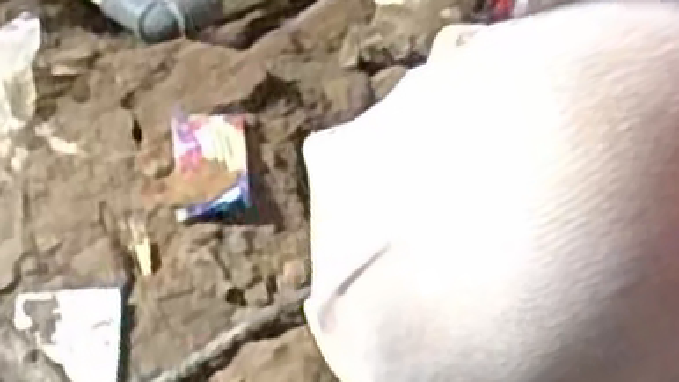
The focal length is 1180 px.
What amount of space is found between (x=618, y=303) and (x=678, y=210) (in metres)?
0.027

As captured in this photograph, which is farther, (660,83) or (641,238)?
(660,83)

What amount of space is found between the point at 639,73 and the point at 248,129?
511 millimetres

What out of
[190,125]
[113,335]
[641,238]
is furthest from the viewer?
[190,125]

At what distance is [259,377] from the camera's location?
0.677m

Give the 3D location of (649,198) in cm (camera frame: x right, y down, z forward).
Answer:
(7.1, 0.2, 27.3)

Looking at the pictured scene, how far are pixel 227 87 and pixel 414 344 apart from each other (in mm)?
544

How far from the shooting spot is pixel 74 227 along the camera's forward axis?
729mm

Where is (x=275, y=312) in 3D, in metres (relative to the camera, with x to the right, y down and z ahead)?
(-0.038, 0.071, 0.692)

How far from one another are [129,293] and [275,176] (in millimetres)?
123

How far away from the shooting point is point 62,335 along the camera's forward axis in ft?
2.284

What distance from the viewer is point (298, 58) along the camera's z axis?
884 mm

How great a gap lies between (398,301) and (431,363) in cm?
1.8

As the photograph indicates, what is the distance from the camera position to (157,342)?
0.693 metres

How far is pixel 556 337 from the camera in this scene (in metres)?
0.270

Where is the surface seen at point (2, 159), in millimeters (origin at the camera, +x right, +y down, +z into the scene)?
(-220, -21, 770)

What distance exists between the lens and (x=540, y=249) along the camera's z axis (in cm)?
26.9

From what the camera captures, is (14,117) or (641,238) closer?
(641,238)

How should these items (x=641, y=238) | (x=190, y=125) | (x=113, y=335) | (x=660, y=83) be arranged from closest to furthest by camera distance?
(x=641, y=238) → (x=660, y=83) → (x=113, y=335) → (x=190, y=125)

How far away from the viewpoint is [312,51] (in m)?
0.901

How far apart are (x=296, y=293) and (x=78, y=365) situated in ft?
0.439

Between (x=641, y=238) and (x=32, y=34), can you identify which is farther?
(x=32, y=34)

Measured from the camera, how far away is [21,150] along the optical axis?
785 mm
